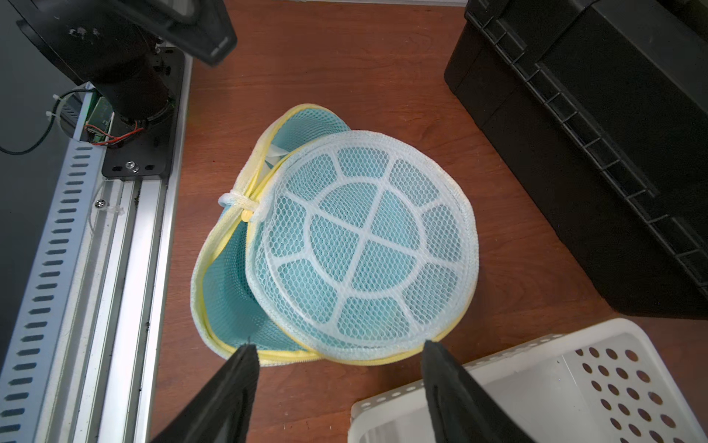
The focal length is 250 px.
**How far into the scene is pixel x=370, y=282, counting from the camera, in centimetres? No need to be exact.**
about 17 centimetres

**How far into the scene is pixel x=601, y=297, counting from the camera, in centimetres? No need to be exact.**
about 30 centimetres

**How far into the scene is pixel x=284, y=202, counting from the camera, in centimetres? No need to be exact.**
about 17 centimetres

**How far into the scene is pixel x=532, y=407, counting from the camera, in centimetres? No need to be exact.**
about 25 centimetres

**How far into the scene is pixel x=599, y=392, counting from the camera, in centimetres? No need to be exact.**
about 24 centimetres

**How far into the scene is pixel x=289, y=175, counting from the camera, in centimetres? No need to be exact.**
about 18 centimetres

